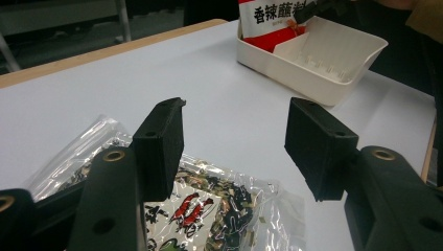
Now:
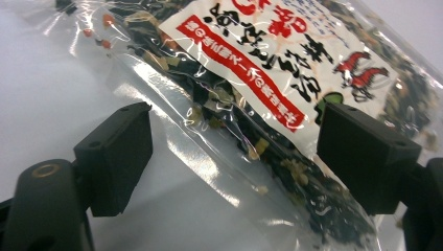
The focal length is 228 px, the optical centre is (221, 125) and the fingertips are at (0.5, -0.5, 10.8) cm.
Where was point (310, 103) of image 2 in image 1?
out of view
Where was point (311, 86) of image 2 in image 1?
[149, 245]
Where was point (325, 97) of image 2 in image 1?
[160, 249]
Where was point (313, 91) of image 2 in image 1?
[151, 248]
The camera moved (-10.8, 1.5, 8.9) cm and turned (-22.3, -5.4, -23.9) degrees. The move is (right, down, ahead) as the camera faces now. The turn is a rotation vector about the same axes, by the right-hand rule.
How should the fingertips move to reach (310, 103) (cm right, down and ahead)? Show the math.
Same point in image 1: out of view, so can't triangulate
Depth by eye ≈ 11.8 cm
Right of the camera = (x - centre x) * depth / focal length = (310 - 221) * 11.8 / 228 = 4.6 cm
Down from the camera = (y - centre y) * depth / focal length = (103 - 125) * 11.8 / 228 = -1.1 cm
Offset = (right, down, depth) - fingertips = (4.6, -1.1, 11.8) - (0.5, -0.5, 10.8) = (4.1, -0.6, 1.0) cm
Between the fingers? maybe
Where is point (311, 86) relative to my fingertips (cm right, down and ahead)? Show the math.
Same point in image 1: (149, 245)
Lens distortion: small
With the camera's turn undone = (149, 245) rotated by (22.3, 5.4, 23.9) degrees = (157, 118)
Parallax in x = 157 - 311 = -154 px
Pixels from centre = 157 - 221 = -64 px
Depth = (focal length * move right - pixels from centre * move ahead) / parallax = (228 * (-10.8) - (-64) * 8.9) / (-154) = (-2462.4 - (-569.6)) / (-154) = -1892.8 / (-154) = 12.3 cm
Right of the camera = (x - centre x) * depth / focal length = (311 - 221) * 12.3 / 228 = 4.9 cm
Down from the camera = (y - centre y) * depth / focal length = (86 - 125) * 12.3 / 228 = -2.1 cm
Offset = (right, down, depth) - fingertips = (4.9, -2.1, 12.3) - (0.5, -0.5, 10.8) = (4.4, -1.6, 1.5) cm
Between the fingers? no
